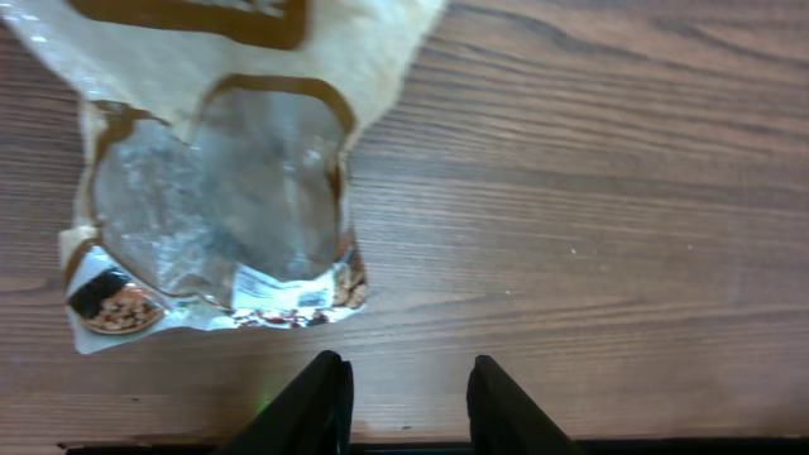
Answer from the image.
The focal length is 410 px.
Query: If the small white label seen at <262, 292> must end up exactly halfway across the photo, which way does it travel, right or left?
Result: Right.
Query: One statement says the small white label seen at <262, 292> is right of the image centre; another says it is left. Which should be rejected, the second or the first?
Result: The first.
